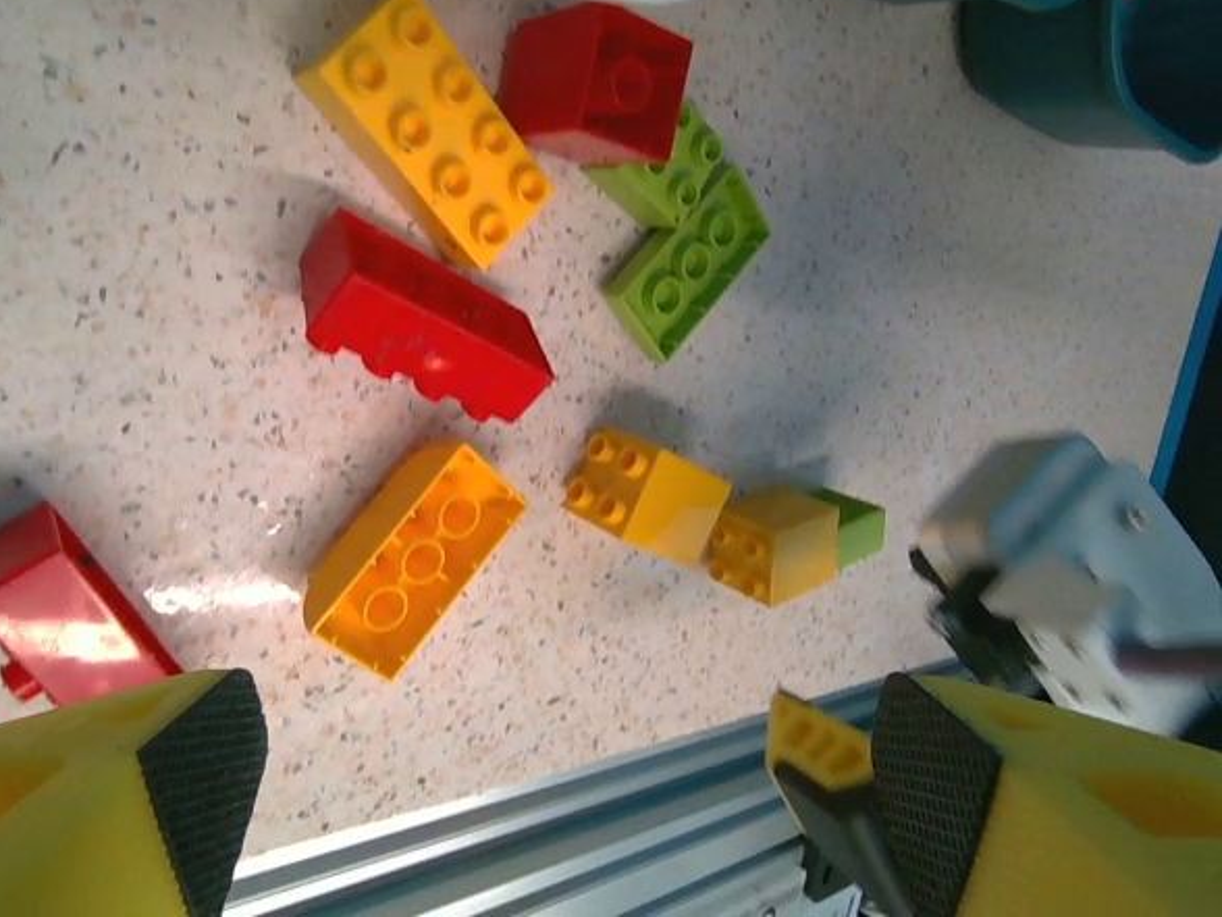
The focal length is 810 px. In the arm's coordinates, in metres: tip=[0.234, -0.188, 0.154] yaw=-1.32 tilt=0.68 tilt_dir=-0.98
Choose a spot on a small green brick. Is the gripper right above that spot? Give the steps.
Small green brick: at (651, 190)
Where the gripper would land: (227, 435)
Offset right in the picture ≈ 0.123 m
Offset up in the picture ≈ 0.060 m
Picture right, in the arm's axes = (cos(yaw), sin(yaw)) = (cos(-1.32), sin(-1.32)) = (0.248, -0.969)
Picture up, in the arm's axes = (-sin(yaw), cos(yaw)) = (0.969, 0.248)
Move = offset right · picture right + offset up · picture up = 0.123 · (0.248, -0.969) + 0.060 · (0.969, 0.248) = (0.089, -0.104) m
Goal = tip + move = (0.234, -0.188) + (0.089, -0.104) = (0.323, -0.292) m
Distance to move = √(0.089² + (-0.104)²) = 0.137 m
Lined up (within 0.02 m)? 0.137 ≥ 0.02, so no
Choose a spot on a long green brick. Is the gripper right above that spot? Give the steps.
Long green brick: at (859, 516)
Where the gripper would land: (227, 435)
Offset right in the picture ≈ 0.233 m
Offset up in the picture ≈ -0.067 m
Picture right, in the arm's axes = (cos(yaw), sin(yaw)) = (cos(-1.32), sin(-1.32)) = (0.248, -0.969)
Picture up, in the arm's axes = (-sin(yaw), cos(yaw)) = (0.969, 0.248)
Move = offset right · picture right + offset up · picture up = 0.233 · (0.248, -0.969) + (-0.067) · (0.969, 0.248) = (-0.007, -0.242) m
Goal = tip + move = (0.234, -0.188) + (-0.007, -0.242) = (0.227, -0.430) m
Distance to move = √((-0.007)² + (-0.242)²) = 0.242 m
Lined up (within 0.02 m)? 0.242 ≥ 0.02, so no
